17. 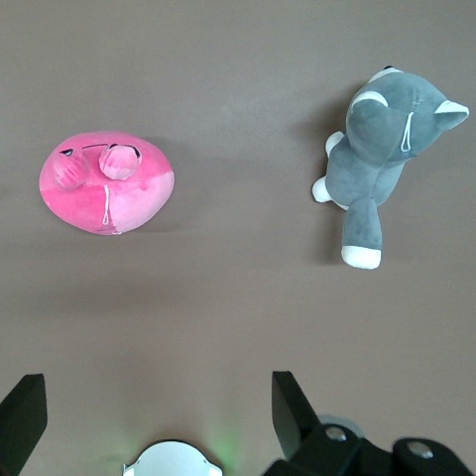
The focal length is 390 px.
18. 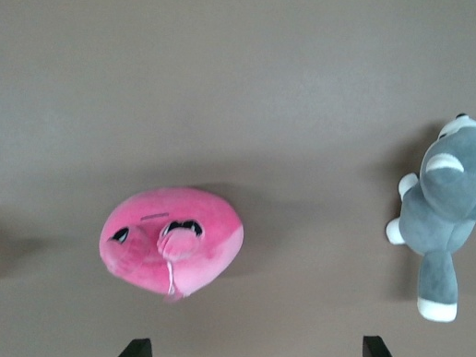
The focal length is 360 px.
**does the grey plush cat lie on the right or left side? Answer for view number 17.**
right

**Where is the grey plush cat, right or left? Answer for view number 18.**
right

